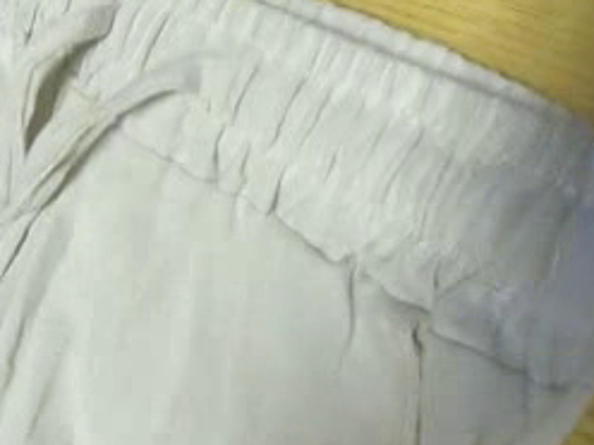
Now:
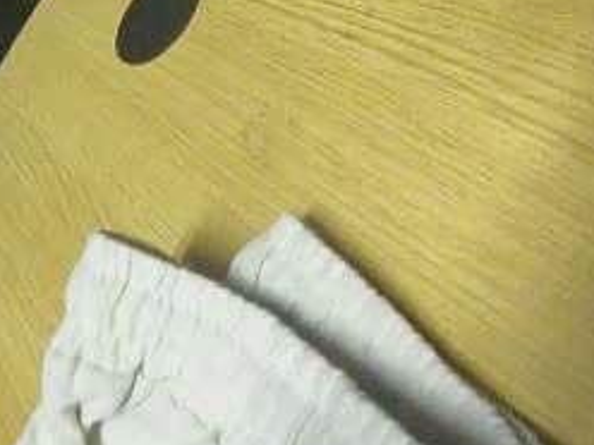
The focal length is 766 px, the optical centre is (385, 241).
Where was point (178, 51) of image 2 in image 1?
out of view
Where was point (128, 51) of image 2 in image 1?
out of view
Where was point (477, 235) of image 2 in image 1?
out of view
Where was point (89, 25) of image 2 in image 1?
out of view
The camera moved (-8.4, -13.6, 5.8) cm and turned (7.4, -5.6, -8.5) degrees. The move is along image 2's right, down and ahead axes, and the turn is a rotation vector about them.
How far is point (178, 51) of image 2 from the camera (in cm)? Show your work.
In image 1: out of view, so can't triangulate
Depth by eye ≈ 30.7 cm
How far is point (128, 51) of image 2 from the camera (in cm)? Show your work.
In image 1: out of view, so can't triangulate
Depth by eye ≈ 32.8 cm
